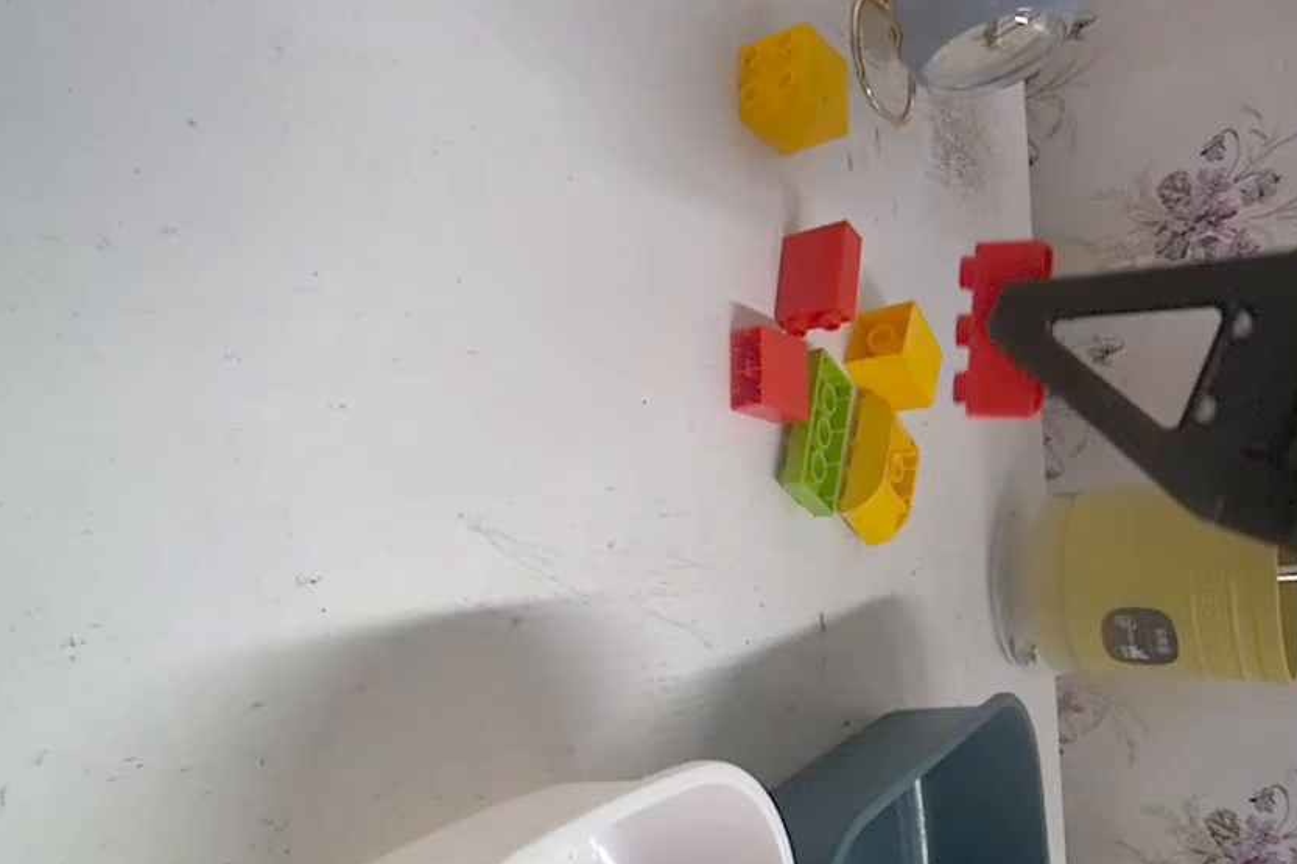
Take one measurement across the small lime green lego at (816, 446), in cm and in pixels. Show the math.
Physical size: about 6.7 cm
Edge pixels: (806, 509), (831, 358)
Size in the image = sqrt((831 - 806)^2 + (509 - 358)^2) = 153 px
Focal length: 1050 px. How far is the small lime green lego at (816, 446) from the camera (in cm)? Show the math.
Depth = focal length * physical size / size in the image = 1050 * 6.7 / 153 = 46.0 cm
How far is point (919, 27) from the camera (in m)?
0.54
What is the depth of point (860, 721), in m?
0.52
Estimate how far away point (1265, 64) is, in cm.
74.5
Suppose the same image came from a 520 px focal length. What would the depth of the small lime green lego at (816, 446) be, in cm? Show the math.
Depth = focal length * physical size / size in the image = 520 * 6.7 / 153 = 22.8 cm
